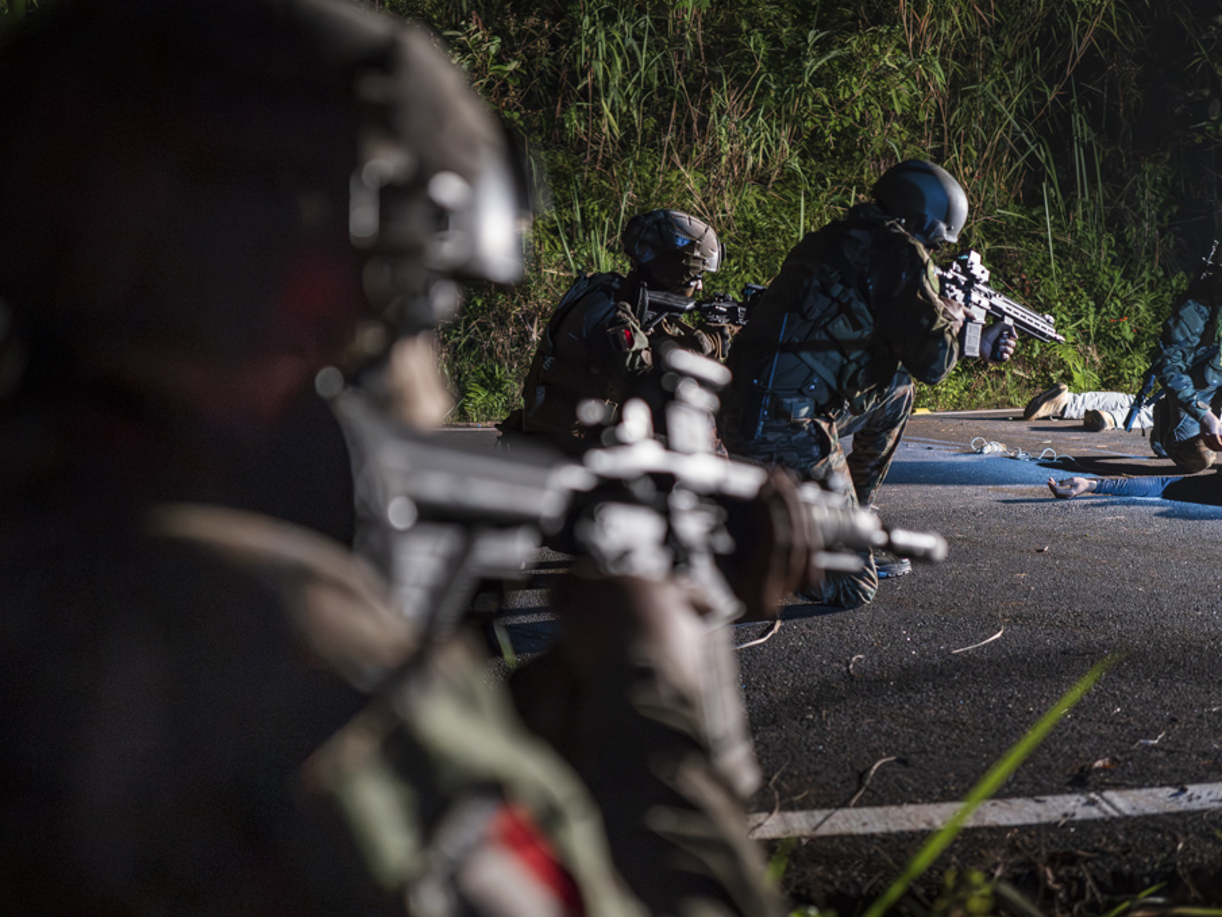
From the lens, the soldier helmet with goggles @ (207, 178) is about 84.1 cm away.
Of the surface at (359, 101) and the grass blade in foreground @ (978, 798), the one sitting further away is the grass blade in foreground @ (978, 798).
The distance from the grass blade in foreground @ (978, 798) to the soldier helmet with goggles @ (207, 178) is 68.8 cm.
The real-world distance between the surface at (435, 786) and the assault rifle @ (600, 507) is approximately 36.7 cm.
